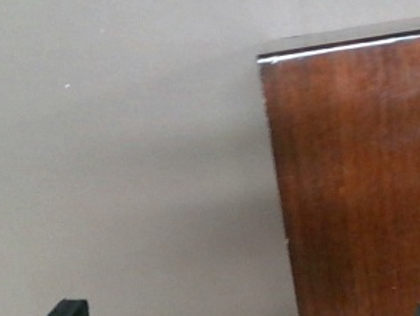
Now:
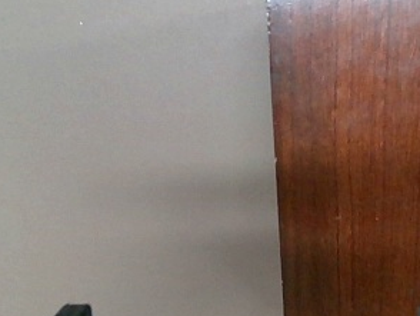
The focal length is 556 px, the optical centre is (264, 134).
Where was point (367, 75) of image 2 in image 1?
[372, 150]
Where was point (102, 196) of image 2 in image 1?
[109, 254]
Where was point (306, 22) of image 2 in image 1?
[304, 103]
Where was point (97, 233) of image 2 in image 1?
[109, 291]
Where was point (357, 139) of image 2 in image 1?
[367, 213]
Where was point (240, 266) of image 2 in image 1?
[255, 308]
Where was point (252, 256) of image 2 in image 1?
[266, 297]
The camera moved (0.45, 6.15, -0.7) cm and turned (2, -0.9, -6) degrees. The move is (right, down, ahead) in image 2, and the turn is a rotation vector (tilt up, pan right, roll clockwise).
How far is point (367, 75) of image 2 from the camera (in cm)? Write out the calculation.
In image 1: (372, 150)
Lens distortion: small
Without the rotation = (372, 150) rotated by (-2, 0.9, 6) degrees = (378, 181)
Shift in y = 181 - 75 = 106 px
Pixels from centre = 181 - 134 = 47 px
Depth = (focal length * move down - pixels from centre * move ahead) / shift = (556 * 6.15 - 47 * (-0.7)) / 106 = (3419.4 - (-32.9)) / 106 = 3452.3 / 106 = 32.6 cm
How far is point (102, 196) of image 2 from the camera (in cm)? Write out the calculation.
In image 1: (109, 254)
Lens distortion: small
Without the rotation = (109, 254) rotated by (-2, 0.9, 6) degrees = (104, 257)
Shift in y = 257 - 196 = 61 px
Pixels from centre = 257 - 134 = 123 px
Depth = (focal length * move down - pixels from centre * move ahead) / shift = (556 * 6.15 - 123 * (-0.7)) / 61 = (3419.4 - (-86.1)) / 61 = 3505.5 / 61 = 57.5 cm
